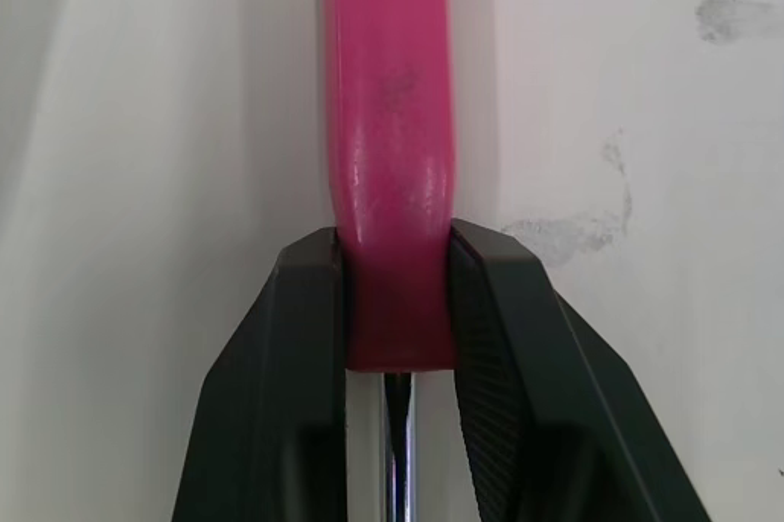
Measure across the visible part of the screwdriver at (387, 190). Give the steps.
Physical size ~ 1.8 cm
Edge pixels: (332, 193), (453, 188)
Apparent size = sqrt((453 - 332)**2 + (193 - 188)**2) = 121 px
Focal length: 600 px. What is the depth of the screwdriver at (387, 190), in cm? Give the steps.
Distance from the camera = focal length * physical size / apparent size = 600 * 1.8 / 121 = 8.9 cm
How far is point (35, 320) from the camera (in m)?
0.10
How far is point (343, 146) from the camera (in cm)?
9.1
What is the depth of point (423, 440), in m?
0.10
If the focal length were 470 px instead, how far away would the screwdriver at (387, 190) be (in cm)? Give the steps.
Distance from the camera = focal length * physical size / apparent size = 470 * 1.8 / 121 = 7.0 cm
